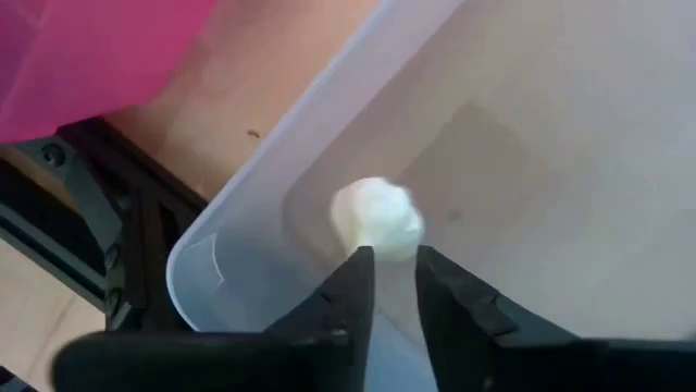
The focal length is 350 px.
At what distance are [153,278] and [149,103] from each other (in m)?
0.084

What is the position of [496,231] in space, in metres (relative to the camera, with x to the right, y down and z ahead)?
(0.066, 0.015, 0.159)

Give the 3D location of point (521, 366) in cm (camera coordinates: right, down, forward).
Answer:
(2.4, 2.3, 4.9)

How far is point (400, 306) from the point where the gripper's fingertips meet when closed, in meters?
0.079

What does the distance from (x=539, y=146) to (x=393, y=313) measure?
104mm

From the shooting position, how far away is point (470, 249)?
164 mm

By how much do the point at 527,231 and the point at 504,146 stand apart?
0.134 ft

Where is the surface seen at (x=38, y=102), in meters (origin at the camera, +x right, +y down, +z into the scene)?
(-0.092, -0.028, 0.103)

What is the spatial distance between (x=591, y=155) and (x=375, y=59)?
9.7 cm

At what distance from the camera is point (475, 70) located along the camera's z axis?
140 mm

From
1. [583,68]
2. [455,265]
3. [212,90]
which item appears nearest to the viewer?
[455,265]

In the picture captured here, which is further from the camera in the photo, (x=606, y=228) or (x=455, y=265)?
(x=606, y=228)

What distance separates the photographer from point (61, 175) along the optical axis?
0.484ft

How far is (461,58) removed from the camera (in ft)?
0.459

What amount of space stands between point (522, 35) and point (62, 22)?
149 millimetres

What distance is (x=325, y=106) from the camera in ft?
0.498

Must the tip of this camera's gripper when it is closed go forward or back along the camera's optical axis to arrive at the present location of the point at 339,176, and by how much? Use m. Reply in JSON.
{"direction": "forward", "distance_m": 0.052}

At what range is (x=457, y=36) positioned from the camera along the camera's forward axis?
13.8 centimetres

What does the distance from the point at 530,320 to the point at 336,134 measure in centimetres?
11.2

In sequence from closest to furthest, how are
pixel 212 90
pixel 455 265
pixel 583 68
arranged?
pixel 455 265, pixel 583 68, pixel 212 90

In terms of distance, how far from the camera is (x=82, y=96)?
0.116 meters

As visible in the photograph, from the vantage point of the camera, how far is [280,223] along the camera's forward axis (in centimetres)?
17.1

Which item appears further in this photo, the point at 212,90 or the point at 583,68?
the point at 212,90

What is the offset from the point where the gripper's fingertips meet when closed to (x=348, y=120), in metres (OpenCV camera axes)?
(-0.011, -0.053, 0.043)

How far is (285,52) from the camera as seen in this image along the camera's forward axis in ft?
0.489

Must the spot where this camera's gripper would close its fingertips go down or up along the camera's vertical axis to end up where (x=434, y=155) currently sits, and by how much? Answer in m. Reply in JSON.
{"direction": "up", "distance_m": 0.038}

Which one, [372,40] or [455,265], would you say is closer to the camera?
[455,265]
